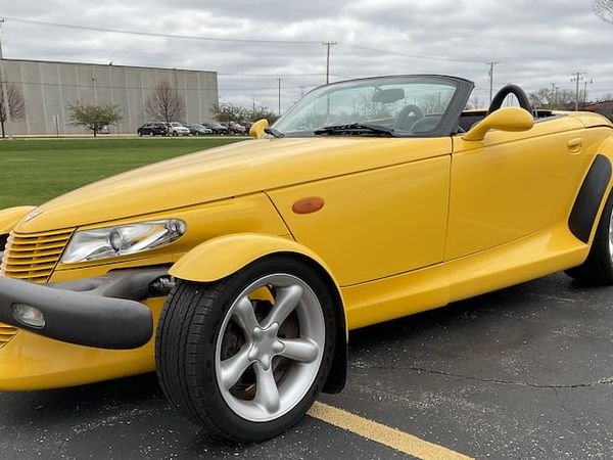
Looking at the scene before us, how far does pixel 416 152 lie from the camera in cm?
301

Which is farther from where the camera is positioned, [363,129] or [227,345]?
[363,129]

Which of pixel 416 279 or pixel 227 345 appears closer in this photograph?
pixel 227 345

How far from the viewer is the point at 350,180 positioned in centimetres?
276

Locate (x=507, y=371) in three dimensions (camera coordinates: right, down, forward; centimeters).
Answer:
(99, 70, 297)

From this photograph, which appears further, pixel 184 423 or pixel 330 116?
pixel 330 116

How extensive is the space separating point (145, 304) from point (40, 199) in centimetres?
775

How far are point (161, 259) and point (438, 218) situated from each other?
1.42 meters

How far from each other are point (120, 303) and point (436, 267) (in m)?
1.69

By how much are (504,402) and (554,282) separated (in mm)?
2176

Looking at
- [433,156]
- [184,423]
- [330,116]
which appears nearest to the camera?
[184,423]

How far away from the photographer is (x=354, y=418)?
8.30 ft

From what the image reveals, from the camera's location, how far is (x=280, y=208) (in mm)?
2572

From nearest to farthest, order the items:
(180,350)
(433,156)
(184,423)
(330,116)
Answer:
(180,350) → (184,423) → (433,156) → (330,116)

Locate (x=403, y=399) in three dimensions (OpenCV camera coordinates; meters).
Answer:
(0.43, 0.76, 2.70)

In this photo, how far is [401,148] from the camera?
2.98 metres

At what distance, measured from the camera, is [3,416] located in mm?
2582

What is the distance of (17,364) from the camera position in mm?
2277

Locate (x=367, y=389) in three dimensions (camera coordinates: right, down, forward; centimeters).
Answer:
(28, 74, 280)

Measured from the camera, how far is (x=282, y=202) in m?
2.58

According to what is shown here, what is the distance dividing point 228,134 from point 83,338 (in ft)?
226

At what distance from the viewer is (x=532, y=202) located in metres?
3.57

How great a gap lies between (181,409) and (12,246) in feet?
3.29
